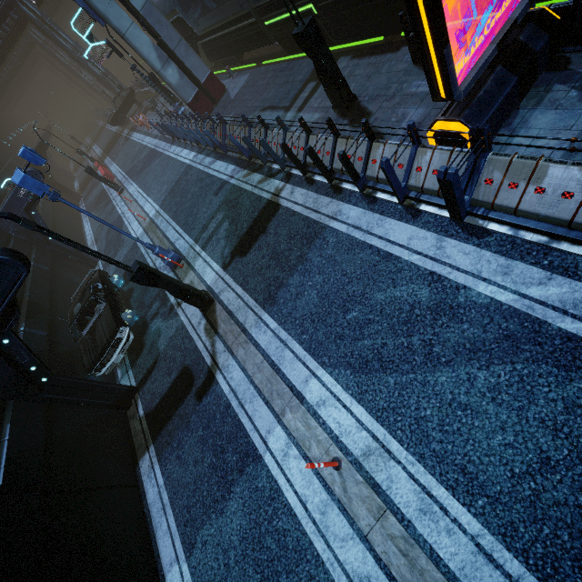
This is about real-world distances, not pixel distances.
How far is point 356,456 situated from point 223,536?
3.38 meters

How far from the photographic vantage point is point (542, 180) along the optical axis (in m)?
4.41

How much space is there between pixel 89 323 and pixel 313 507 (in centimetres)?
970

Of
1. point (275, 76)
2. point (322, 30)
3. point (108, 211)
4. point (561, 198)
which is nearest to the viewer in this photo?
point (561, 198)

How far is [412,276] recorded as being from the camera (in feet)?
18.6

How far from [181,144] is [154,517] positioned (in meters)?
18.2

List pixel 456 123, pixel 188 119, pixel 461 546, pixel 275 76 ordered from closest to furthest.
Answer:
pixel 461 546, pixel 456 123, pixel 275 76, pixel 188 119

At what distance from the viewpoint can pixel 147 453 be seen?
27.2 ft

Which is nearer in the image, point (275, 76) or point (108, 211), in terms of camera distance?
point (275, 76)

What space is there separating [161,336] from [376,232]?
8107 millimetres

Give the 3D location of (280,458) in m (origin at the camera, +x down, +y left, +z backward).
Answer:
(3.36, 0.21, -5.82)

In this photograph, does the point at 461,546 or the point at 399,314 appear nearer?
the point at 461,546

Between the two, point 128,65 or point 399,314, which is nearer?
point 399,314

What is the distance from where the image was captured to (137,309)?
40.4ft

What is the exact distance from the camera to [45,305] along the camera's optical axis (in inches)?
469

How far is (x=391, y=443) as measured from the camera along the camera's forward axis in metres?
4.77

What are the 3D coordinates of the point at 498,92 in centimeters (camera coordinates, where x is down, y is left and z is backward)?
(-356, -373, -522)

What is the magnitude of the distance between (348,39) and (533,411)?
12603 mm

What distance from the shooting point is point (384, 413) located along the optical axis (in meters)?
5.01

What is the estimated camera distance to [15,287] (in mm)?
6543

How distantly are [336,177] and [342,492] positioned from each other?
7138 mm

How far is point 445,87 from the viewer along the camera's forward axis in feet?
16.0

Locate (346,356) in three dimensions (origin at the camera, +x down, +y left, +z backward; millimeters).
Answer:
(1321, -1121, -5832)
